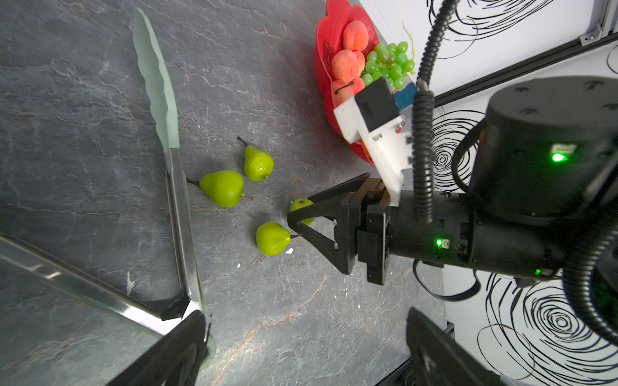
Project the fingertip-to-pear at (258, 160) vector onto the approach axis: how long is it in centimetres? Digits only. 13.7
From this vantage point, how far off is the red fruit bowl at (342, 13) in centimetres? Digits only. 33.3
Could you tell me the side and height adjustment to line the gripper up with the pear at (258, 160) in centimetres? 4.6 to the left and 2.2 up
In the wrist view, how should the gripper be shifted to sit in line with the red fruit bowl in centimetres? 5.6 to the right and 17.1 up
